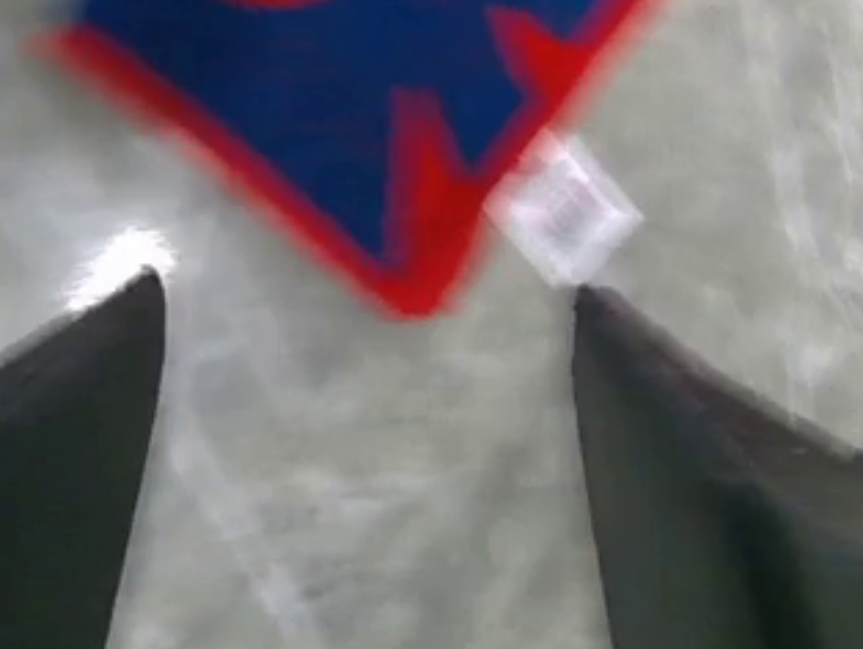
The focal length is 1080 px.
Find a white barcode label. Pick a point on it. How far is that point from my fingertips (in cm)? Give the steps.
Where the fingertips would meet: at (365, 305), depth ~ 14.9 cm
White barcode label: at (562, 210), depth ~ 31.1 cm
Forward = object depth - fingertip depth = 31.1 - 14.9 = 16.2 cm
Right of the fingertips ~ 5.0 cm
Down from the fingertips ~ -0.8 cm
Total distance = sqrt(forward**2 + right**2 + down**2) = sqrt(16.2**2 + 5.0**2 + (-0.8)**2) = 17.0 cm
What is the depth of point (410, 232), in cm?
28.7
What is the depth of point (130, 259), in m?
0.26
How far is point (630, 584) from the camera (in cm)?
10.6
